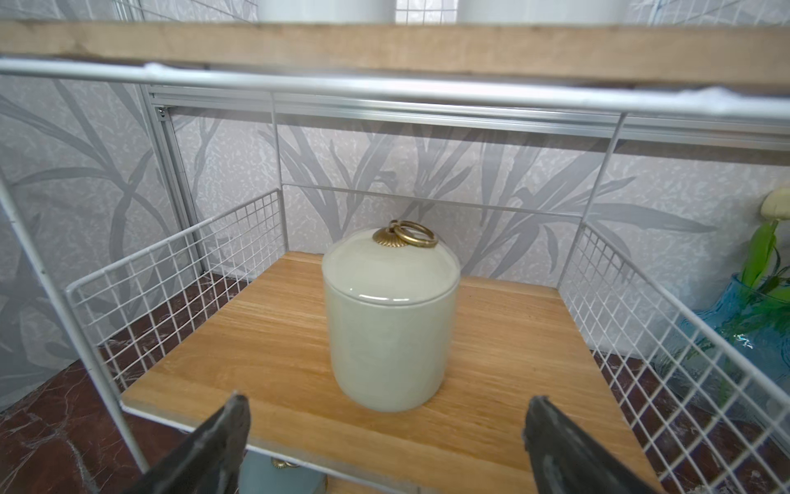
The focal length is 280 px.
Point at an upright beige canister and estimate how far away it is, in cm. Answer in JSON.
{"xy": [392, 324], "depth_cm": 12.9}
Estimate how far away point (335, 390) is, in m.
0.17
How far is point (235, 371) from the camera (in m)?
0.18
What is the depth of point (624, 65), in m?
0.06
